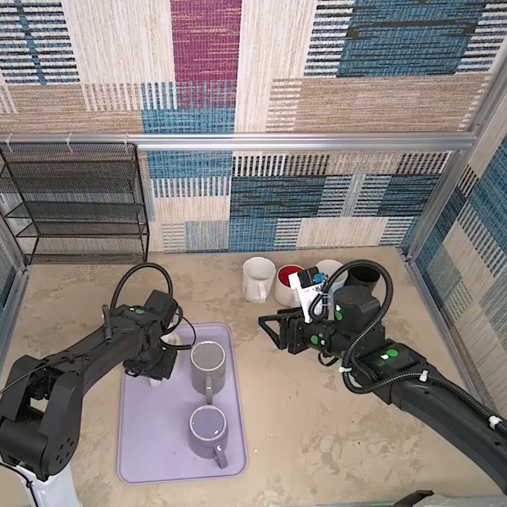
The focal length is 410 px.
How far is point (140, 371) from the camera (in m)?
0.809
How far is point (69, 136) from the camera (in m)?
0.949
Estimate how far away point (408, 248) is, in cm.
125.2
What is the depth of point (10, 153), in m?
0.955
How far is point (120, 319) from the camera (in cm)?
66.7
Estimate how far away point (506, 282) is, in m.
0.892
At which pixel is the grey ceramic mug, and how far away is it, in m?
(207, 357), 0.881 m
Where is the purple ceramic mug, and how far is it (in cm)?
(208, 427), 80.9 cm
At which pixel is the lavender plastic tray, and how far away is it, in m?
(154, 420), 0.929 m
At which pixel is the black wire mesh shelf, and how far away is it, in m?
(63, 204), 1.128 m
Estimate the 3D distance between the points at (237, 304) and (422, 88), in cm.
65.1
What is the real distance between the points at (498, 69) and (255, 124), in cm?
51.4
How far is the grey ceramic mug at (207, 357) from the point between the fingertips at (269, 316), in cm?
16.9
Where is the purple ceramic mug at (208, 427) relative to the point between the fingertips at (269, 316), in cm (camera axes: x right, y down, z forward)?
-11.9, 21.9, 0.4
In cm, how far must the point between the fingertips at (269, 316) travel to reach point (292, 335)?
10.5
